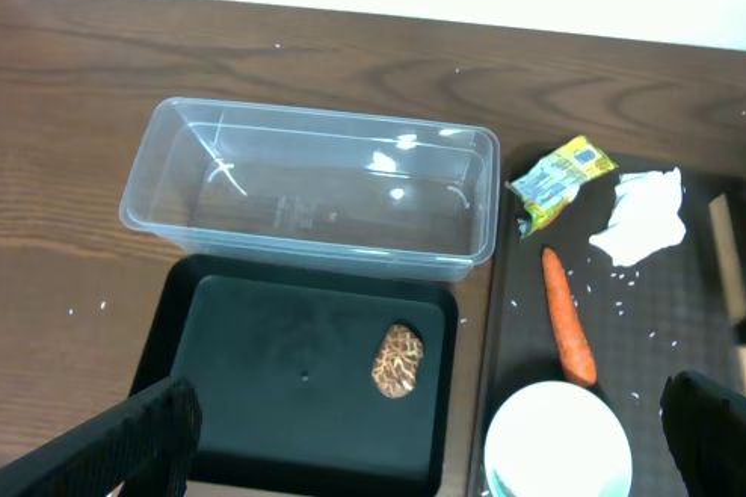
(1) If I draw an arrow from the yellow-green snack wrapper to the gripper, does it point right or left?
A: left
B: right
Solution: A
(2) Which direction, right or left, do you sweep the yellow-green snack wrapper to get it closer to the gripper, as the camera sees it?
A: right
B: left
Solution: B
